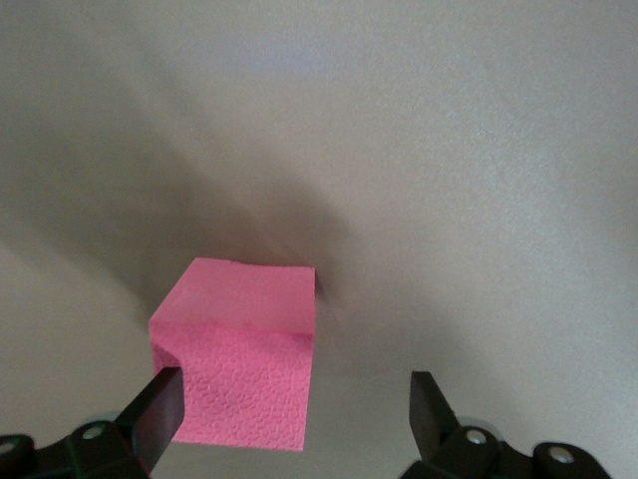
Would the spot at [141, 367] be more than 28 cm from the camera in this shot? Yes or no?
no

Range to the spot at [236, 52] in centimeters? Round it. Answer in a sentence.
In camera coordinates, the spot at [236, 52] has a depth of 15 cm.

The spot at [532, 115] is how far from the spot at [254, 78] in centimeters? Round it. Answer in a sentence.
Going straight from the spot at [254, 78] to the spot at [532, 115] covers 12 cm.

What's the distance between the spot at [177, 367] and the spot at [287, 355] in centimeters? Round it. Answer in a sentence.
The spot at [287, 355] lies at a distance from the spot at [177, 367] of about 4 cm.

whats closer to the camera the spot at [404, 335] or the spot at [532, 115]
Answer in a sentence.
Comparing the spot at [404, 335] and the spot at [532, 115], the smaller distance from the camera belongs to the spot at [532, 115].

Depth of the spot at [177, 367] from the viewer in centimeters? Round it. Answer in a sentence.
The distance between the lens and the spot at [177, 367] is 14 cm.

